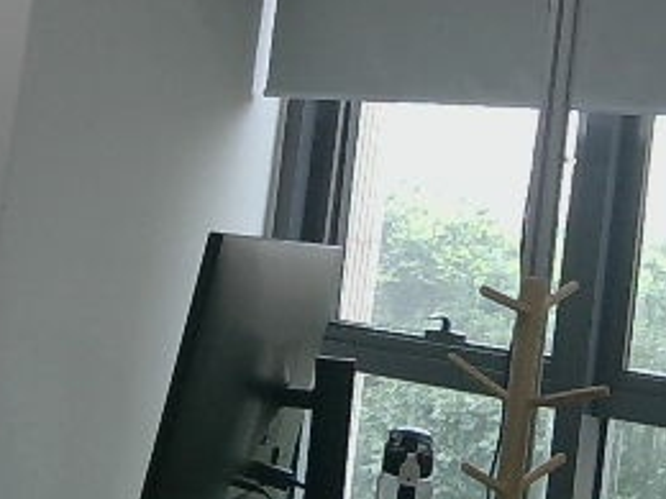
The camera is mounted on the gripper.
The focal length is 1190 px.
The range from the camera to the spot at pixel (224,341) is 3 feet.
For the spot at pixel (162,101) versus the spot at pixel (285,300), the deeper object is the spot at pixel (162,101).
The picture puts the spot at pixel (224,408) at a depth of 4 feet.
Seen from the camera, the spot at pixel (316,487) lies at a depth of 4 feet.
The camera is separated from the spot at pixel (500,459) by 4 feet.
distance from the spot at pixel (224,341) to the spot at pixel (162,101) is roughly 6 feet
